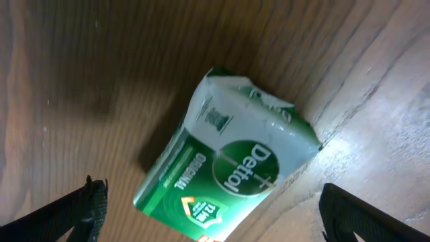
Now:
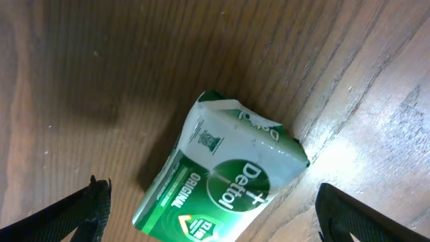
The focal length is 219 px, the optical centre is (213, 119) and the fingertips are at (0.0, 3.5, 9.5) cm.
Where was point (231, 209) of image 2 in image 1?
[236, 192]
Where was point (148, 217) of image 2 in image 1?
[150, 198]
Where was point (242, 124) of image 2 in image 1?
[253, 103]
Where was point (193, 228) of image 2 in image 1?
[195, 211]
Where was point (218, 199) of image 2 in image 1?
[224, 182]
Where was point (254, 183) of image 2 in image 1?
[263, 166]
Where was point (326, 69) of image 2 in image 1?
[345, 47]
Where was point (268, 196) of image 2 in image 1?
[276, 179]
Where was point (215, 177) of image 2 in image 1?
[221, 158]
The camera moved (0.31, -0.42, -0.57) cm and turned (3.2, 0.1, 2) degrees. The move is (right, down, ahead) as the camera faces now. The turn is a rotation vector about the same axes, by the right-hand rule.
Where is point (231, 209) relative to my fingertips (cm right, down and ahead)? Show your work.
In image 1: (236, 192)
Lens distortion: small
Without the rotation = (236, 192) rotated by (-3.2, -0.1, -2) degrees = (239, 205)
Parallax in x = 239 − 231 = 8 px, too small to triangulate
Depth ≈ 10.1 cm
Right of the camera = (x − centre x) × depth ÷ focal length = (231 − 213) × 10.1 ÷ 219 = 0.8 cm
Down from the camera = (y − centre y) × depth ÷ focal length = (209 − 119) × 10.1 ÷ 219 = 4.2 cm
From the fingertips = (right, down, depth) − fingertips = (0.8, 4.2, 10.1) − (0.0, 3.5, 9.5) = (0.8, 0.7, 0.6) cm
Would the fingertips close on that exact spot? yes
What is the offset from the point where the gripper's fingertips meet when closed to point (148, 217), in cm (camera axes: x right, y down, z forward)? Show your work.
In image 1: (150, 198)
Lens distortion: small
Without the rotation = (150, 198) rotated by (-3.2, -0.1, -2) degrees = (151, 214)
Parallax in x = 151 − 148 = 3 px, too small to triangulate
Depth ≈ 11.6 cm
Right of the camera = (x − centre x) × depth ÷ focal length = (148 − 213) × 11.6 ÷ 219 = -3.4 cm
Down from the camera = (y − centre y) × depth ÷ focal length = (217 − 119) × 11.6 ÷ 219 = 5.2 cm
From the fingertips = (right, down, depth) − fingertips = (-3.4, 5.2, 11.6) − (0.0, 3.5, 9.5) = (-3.4, 1.7, 2.1) cm
Would the fingertips close on that exact spot? no
